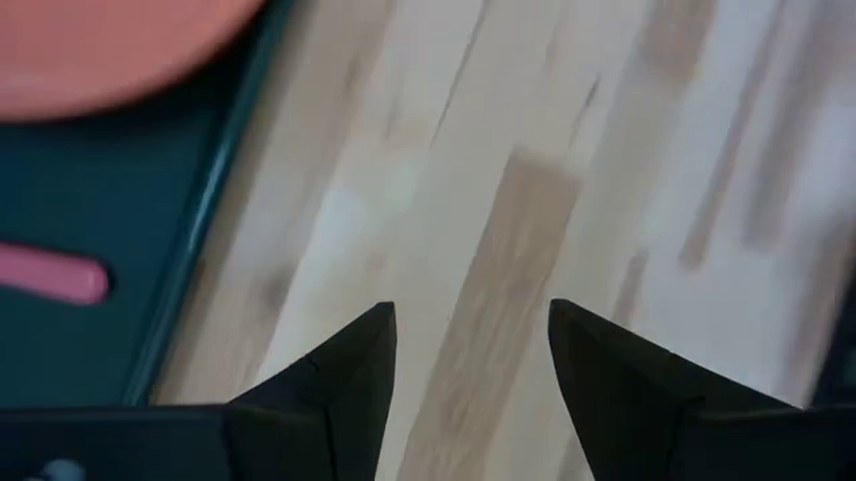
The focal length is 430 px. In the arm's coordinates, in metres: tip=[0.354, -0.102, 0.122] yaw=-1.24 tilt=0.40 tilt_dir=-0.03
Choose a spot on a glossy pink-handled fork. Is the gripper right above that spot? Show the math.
Glossy pink-handled fork: at (67, 278)
Where the gripper would land: (416, 285)
Offset right in the image ≈ -0.170 m
Offset up in the image ≈ 0.006 m
Image right, in the arm's axes = (cos(yaw), sin(yaw)) = (cos(-1.24), sin(-1.24)) = (0.325, -0.946)
Image up, in the arm's axes = (-sin(yaw), cos(yaw)) = (0.946, 0.325)
Move = offset right · image right + offset up · image up = -0.170 · (0.325, -0.946) + 0.006 · (0.946, 0.325) = (-0.050, 0.163) m
Goal = tip + move = (0.354, -0.102) + (-0.050, 0.163) = (0.304, 0.061) m
Length of the move = √((-0.050)² + 0.163²) = 0.170 m
Lined up (within 0.02 m)? 0.170 ≥ 0.02, so no
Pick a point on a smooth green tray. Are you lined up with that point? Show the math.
Smooth green tray: at (114, 174)
Where the gripper would land: (416, 285)
Offset right in the image ≈ -0.153 m
Offset up in the image ≈ 0.058 m
Image right, in the arm's axes = (cos(yaw), sin(yaw)) = (cos(-1.24), sin(-1.24)) = (0.325, -0.946)
Image up, in the arm's axes = (-sin(yaw), cos(yaw)) = (0.946, 0.325)
Move = offset right · image right + offset up · image up = -0.153 · (0.325, -0.946) + 0.058 · (0.946, 0.325) = (0.005, 0.164) m
Goal = tip + move = (0.354, -0.102) + (0.005, 0.164) = (0.359, 0.062) m
Length of the move = √(0.005² + 0.164²) = 0.164 m
Lined up (within 0.02 m)? 0.164 ≥ 0.02, so no
